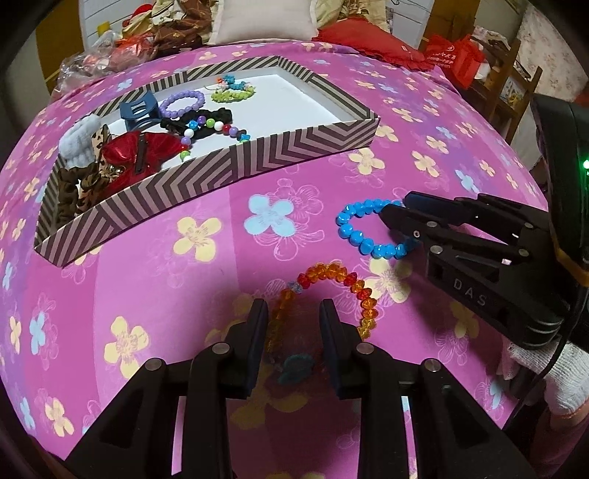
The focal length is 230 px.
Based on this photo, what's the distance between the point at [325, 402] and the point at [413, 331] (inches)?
Approximately 2.9 inches.
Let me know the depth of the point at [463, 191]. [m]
Approximately 0.208 metres.
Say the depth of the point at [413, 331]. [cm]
Approximately 13.0 centimetres.
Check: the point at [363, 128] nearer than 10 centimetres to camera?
Nope.
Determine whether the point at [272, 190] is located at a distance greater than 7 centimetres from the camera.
Yep.
